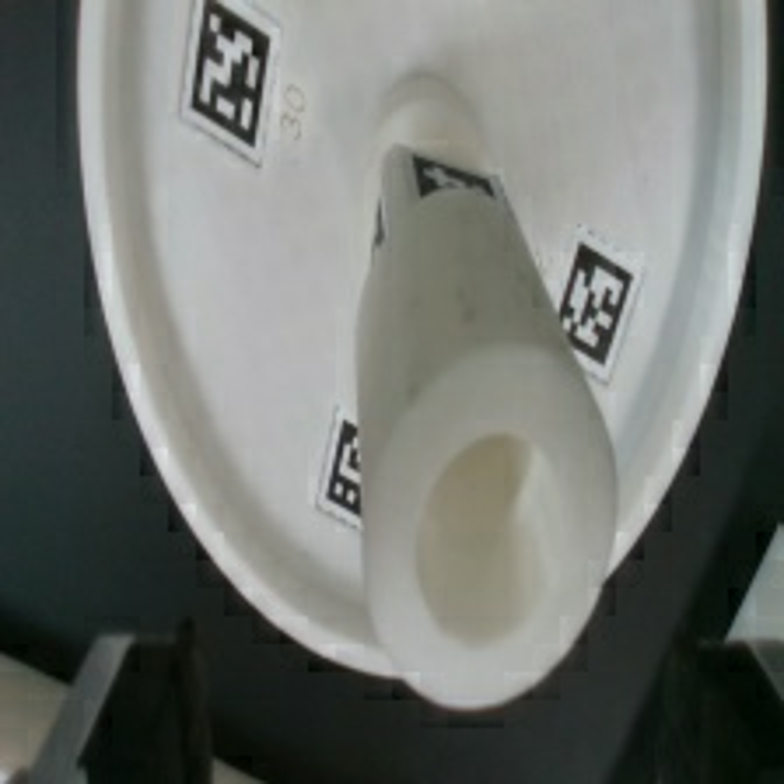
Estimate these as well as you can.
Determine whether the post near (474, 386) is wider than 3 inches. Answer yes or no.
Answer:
No
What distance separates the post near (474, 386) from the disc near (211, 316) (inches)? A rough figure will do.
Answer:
Roughly 5 inches
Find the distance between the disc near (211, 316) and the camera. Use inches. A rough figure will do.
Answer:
Roughly 7 inches
